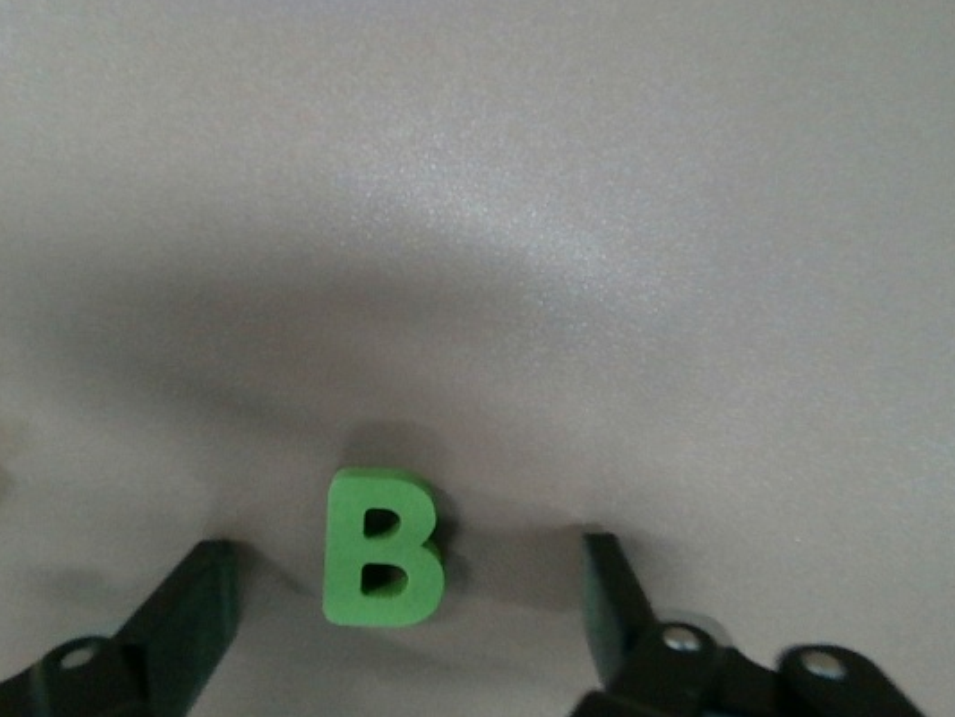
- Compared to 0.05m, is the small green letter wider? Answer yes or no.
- No.
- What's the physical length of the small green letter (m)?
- 0.032m.
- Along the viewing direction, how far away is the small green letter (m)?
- 0.139m.
